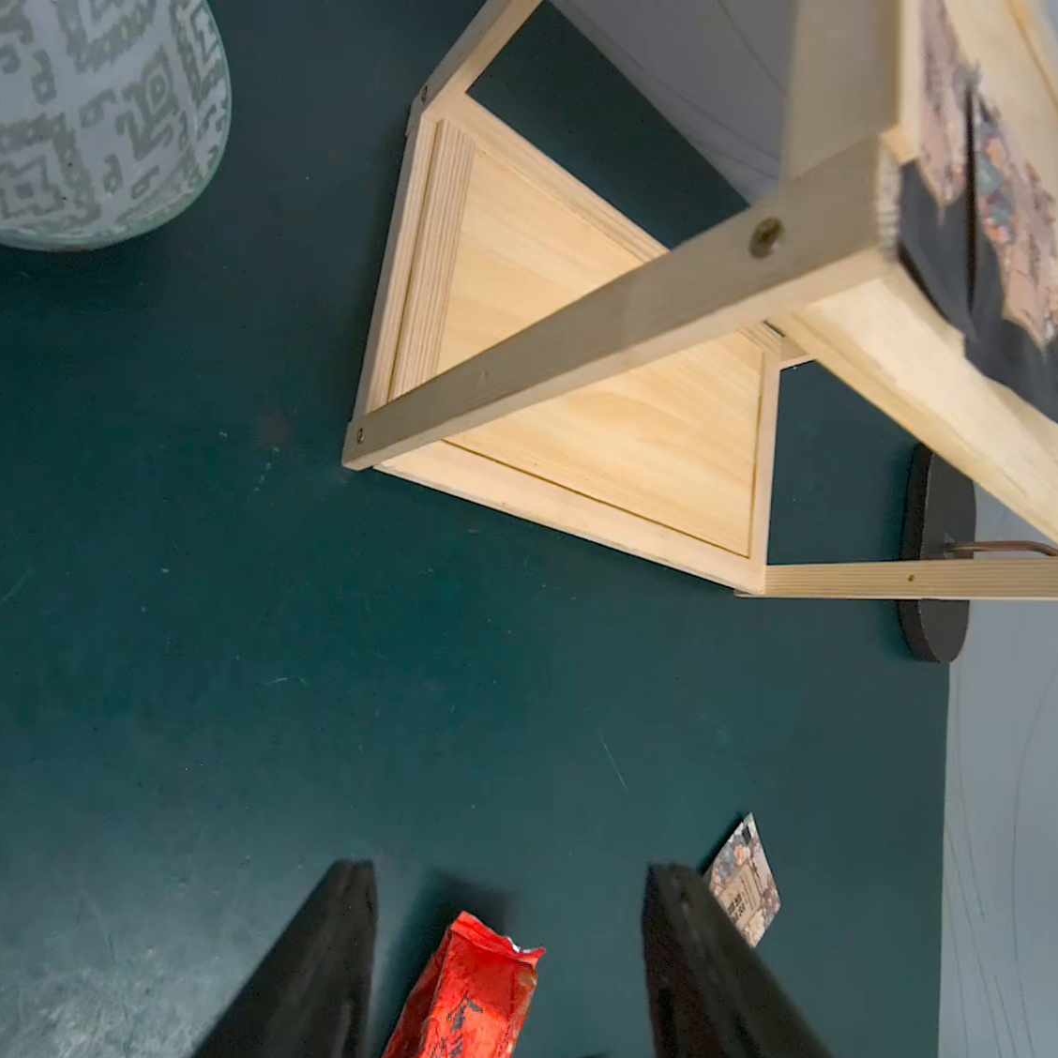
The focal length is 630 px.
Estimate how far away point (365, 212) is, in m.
0.30
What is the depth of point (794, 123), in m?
0.12
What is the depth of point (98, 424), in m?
0.23
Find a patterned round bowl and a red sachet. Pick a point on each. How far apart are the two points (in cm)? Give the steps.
Patterned round bowl: at (38, 119), depth ~ 15.8 cm
Red sachet: at (451, 1045), depth ~ 26.9 cm
Gap across the image ~ 31.4 cm
Depth gap = 26.9 - 15.8 = 11.1 cm
Distance = sqrt(gap across the image**2 + depth gap**2) = sqrt(31.4**2 + 11.1**2) = 33.3 cm
